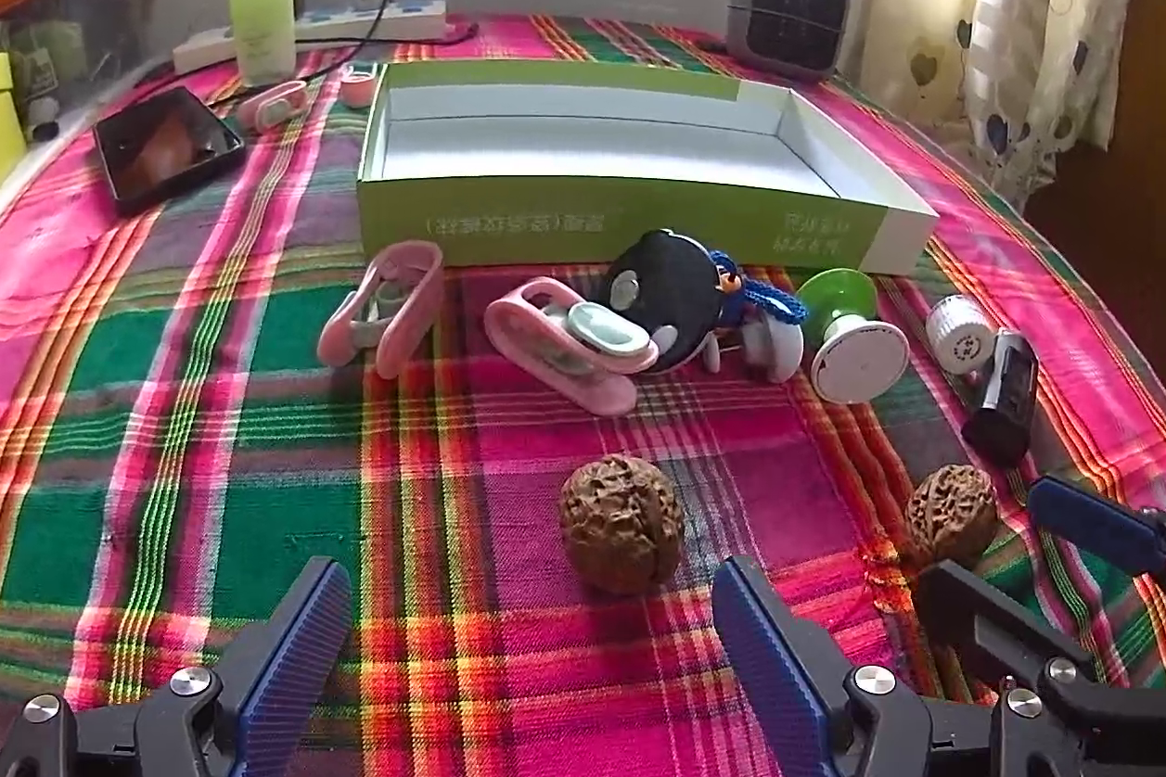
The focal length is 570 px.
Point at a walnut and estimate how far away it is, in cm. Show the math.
Pixel: (621, 509)
Opposite edges: (621, 454), (621, 593)
Size in the image = 593 - 454 = 139 px
Physical size ~ 3.0 cm
Depth = focal length * physical size / size in the image = 570 * 3.0 / 139 = 12.3 cm
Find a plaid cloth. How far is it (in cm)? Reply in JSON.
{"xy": [110, 446], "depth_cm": 13.7}
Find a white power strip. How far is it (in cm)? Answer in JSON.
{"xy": [409, 19], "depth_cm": 39.5}
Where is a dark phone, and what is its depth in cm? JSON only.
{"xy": [167, 145], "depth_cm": 24.4}
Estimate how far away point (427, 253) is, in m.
0.171
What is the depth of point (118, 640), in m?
0.102
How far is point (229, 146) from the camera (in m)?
0.241
